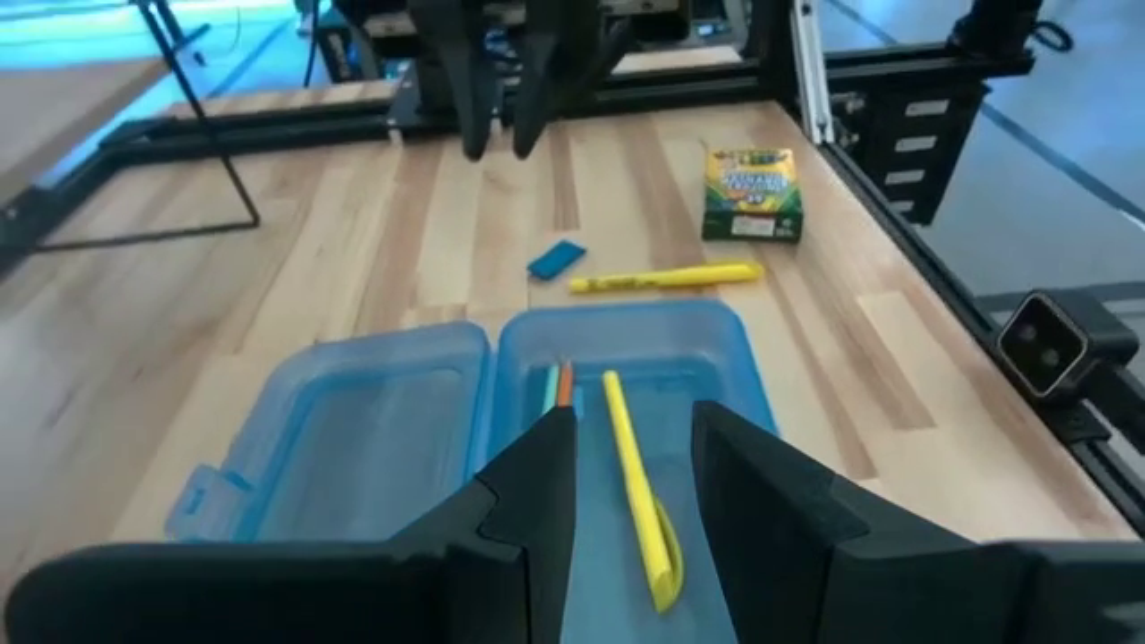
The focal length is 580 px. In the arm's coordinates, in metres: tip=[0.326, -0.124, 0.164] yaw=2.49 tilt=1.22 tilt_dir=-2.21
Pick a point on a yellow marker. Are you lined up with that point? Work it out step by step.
Yellow marker: at (662, 555)
Going straight down, the gripper lands: below the image
Gap right in the image ≈ 0.020 m
Gap up in the image ≈ 0.061 m
Image right, in the arm's axes = (cos(yaw), sin(yaw)) = (cos(2.49), sin(2.49)) = (-0.795, 0.606)
Image up, in the arm's axes = (-sin(yaw), cos(yaw)) = (-0.606, -0.795)
Move = gap right * image right + gap up * image up = 0.020 * (-0.795, 0.606) + 0.061 * (-0.606, -0.795) = (-0.053, -0.036) m
Target = tip + move = (0.326, -0.124) + (-0.053, -0.036) = (0.273, -0.160) m
Length of the move = sqrt((-0.053)^2 + (-0.036)^2) = 0.064 m
Lined up (within 0.02 m)? 0.064 >= 0.02, so no
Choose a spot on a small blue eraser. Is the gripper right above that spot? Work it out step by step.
Small blue eraser: at (546, 267)
Going straight down, the gripper lands: below the image
Gap right in the image ≈ -0.042 m
Gap up in the image ≈ 0.291 m
Image right, in the arm's axes = (cos(yaw), sin(yaw)) = (cos(2.49), sin(2.49)) = (-0.795, 0.606)
Image up, in the arm's axes = (-sin(yaw), cos(yaw)) = (-0.606, -0.795)
Move = gap right * image right + gap up * image up = -0.042 * (-0.795, 0.606) + 0.291 * (-0.606, -0.795) = (-0.143, -0.257) m
Target = tip + move = (0.326, -0.124) + (-0.143, -0.257) = (0.183, -0.381) m
Length of the move = sqrt((-0.143)^2 + (-0.257)^2) = 0.294 m
Lined up (within 0.02 m)? 0.294 >= 0.02, so no
